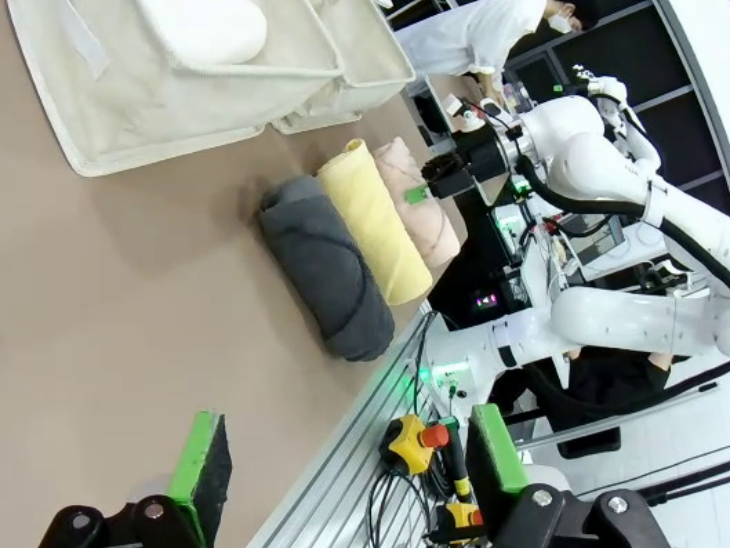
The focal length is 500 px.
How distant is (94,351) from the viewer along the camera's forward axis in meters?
0.315

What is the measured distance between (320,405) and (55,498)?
0.296m

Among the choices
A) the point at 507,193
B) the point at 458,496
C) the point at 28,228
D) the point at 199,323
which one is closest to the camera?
the point at 28,228

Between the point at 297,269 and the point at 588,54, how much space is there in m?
4.217

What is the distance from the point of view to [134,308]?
1.173ft

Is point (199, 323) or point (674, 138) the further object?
point (674, 138)

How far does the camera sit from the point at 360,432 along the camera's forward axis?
2.596 feet

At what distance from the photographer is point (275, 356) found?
0.474 metres

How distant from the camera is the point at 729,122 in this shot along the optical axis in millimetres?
3160

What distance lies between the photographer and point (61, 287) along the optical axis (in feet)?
1.012

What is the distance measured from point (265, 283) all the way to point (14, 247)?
259 mm

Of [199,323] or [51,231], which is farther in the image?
[199,323]

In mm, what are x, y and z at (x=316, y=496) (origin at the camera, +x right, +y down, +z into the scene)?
(-65, 309, 649)

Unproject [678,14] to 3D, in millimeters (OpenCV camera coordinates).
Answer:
(2526, -2085, 3067)

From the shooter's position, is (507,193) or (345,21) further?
(507,193)

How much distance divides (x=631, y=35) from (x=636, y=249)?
6.000 feet

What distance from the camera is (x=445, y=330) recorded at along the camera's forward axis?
3.659 ft

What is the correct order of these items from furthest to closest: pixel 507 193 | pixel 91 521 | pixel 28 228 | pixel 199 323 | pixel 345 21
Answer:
pixel 507 193 > pixel 345 21 > pixel 199 323 > pixel 28 228 > pixel 91 521

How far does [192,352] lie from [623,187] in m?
0.586

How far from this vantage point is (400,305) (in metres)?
0.734

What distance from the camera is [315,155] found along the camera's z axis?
2.221 ft

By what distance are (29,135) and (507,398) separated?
271.9cm

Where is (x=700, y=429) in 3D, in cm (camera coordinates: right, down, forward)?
(200.5, 90.0, 240.3)
